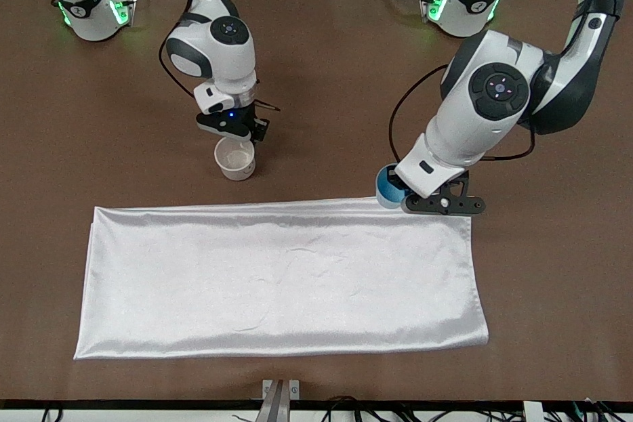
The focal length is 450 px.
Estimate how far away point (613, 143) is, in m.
1.140
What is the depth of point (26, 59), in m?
1.262
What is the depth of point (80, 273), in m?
1.047
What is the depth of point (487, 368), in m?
0.961
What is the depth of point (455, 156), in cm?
59.4
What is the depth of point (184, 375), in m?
0.974
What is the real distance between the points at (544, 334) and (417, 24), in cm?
85.7
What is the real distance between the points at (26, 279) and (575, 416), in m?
1.249
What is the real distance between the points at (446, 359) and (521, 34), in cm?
90.8
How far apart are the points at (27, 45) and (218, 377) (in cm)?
104.8
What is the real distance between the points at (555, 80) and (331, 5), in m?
0.850
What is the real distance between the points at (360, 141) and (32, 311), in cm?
88.2
